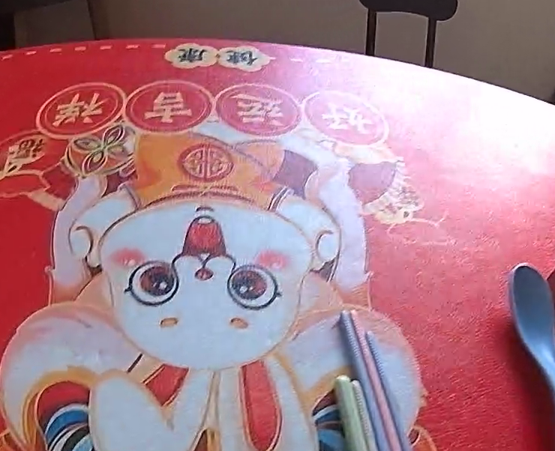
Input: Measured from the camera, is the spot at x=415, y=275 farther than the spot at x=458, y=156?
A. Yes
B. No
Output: B
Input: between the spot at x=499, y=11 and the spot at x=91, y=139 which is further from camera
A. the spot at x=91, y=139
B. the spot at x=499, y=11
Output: B
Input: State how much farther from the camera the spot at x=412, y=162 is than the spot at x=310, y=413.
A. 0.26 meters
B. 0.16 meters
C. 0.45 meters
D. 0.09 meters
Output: B
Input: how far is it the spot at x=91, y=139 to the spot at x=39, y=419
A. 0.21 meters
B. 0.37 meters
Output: A
